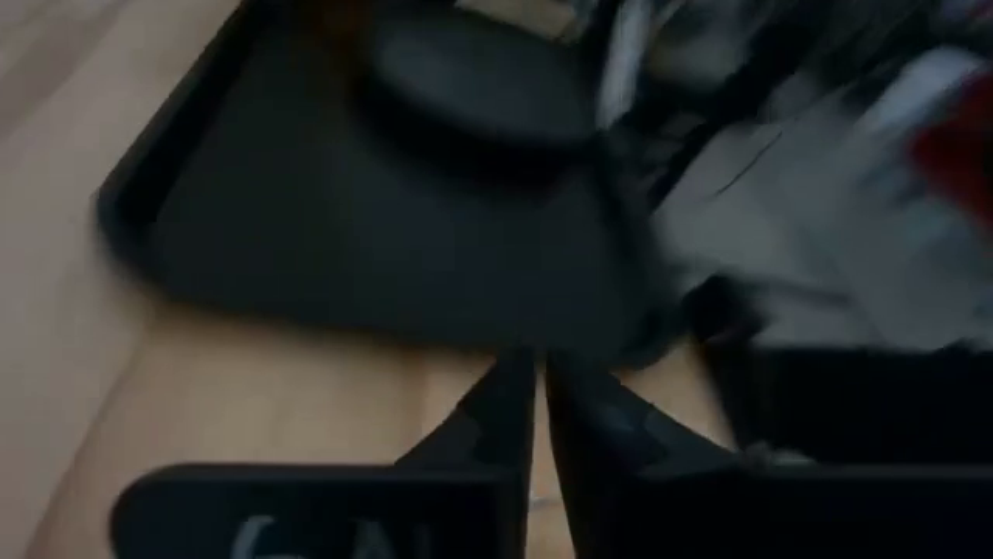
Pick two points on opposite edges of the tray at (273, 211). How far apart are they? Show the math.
Actual size ≈ 34.1 cm
Opposite edges: (160, 112), (647, 363)
Apparent size = √((647 − 160)² + (363 − 112)²) = 548 px
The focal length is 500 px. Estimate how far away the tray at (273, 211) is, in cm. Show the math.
Distance from the camera = focal length × actual size / apparent size = 500 × 34.1 / 548 = 31.1 cm
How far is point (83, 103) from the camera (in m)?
0.32
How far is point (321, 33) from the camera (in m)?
0.49
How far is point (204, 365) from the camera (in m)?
0.24
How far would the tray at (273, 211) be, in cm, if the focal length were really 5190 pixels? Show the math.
Distance from the camera = focal length × actual size / apparent size = 5190 × 34.1 / 548 = 323.0 cm
